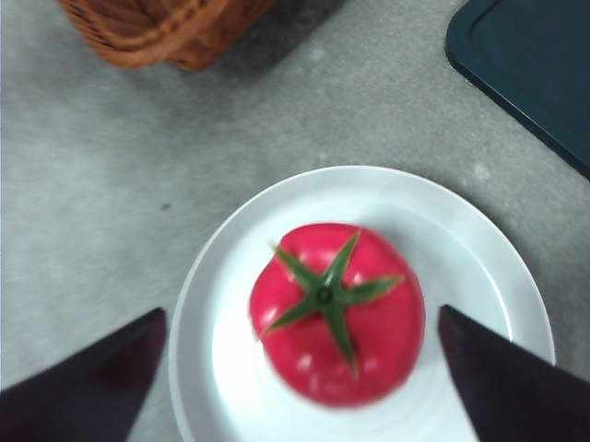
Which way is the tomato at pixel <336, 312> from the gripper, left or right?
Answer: right
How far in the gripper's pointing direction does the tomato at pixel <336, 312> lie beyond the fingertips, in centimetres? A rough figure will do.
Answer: ~3cm
